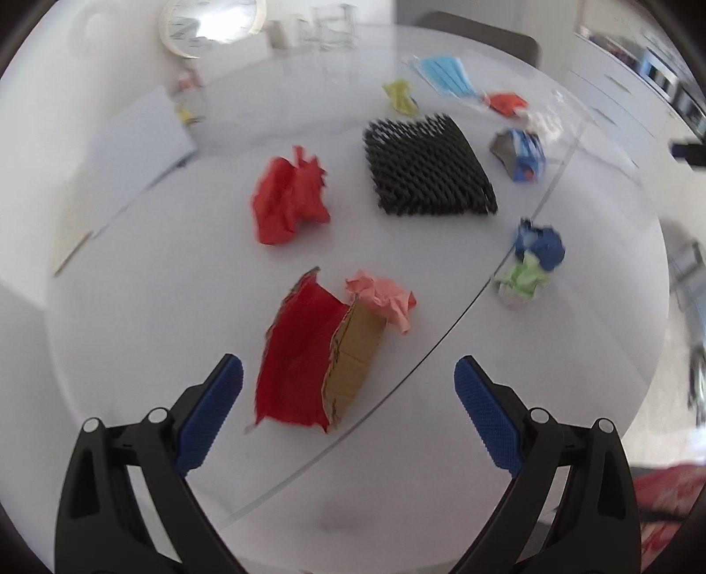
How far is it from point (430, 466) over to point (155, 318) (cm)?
Point (155, 318) lies at a distance from point (430, 466) of about 24.8 centimetres.
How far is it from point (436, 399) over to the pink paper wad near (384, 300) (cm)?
The pink paper wad near (384, 300) lies at a distance from point (436, 399) of about 7.4 centimetres.
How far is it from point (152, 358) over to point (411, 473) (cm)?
Point (411, 473) lies at a distance from point (152, 358) of about 21.9 centimetres.
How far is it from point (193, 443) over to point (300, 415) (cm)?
Point (300, 415) lies at a distance from point (193, 443) of about 9.0 centimetres.
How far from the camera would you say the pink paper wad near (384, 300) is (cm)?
The depth of the pink paper wad near (384, 300) is 16.6 centimetres.
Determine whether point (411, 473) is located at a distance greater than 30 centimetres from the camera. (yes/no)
No.
